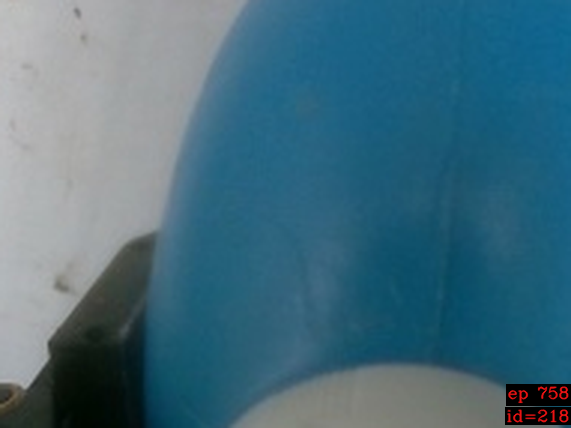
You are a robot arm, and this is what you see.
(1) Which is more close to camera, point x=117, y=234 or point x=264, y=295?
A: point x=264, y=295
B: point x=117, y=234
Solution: A
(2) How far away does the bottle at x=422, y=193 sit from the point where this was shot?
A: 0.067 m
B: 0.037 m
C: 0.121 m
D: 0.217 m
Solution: A
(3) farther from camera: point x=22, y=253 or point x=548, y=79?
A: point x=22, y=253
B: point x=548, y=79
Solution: A
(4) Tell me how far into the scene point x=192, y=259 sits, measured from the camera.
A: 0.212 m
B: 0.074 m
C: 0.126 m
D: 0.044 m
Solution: B
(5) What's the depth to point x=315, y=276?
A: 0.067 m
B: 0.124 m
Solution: A
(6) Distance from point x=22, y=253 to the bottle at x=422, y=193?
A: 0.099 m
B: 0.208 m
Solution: B
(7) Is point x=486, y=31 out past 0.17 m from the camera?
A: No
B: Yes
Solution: A
